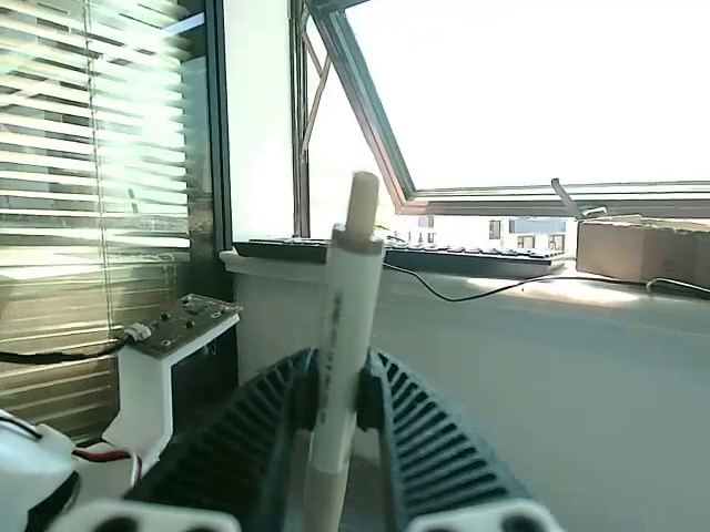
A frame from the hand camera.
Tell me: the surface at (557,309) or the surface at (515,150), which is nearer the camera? The surface at (557,309)
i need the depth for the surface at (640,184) Approximately 77.0 cm
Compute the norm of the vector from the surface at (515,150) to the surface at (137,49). Approximately 62.1 cm
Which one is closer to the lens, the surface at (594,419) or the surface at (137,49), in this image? The surface at (594,419)
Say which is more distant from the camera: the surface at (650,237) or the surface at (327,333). The surface at (650,237)
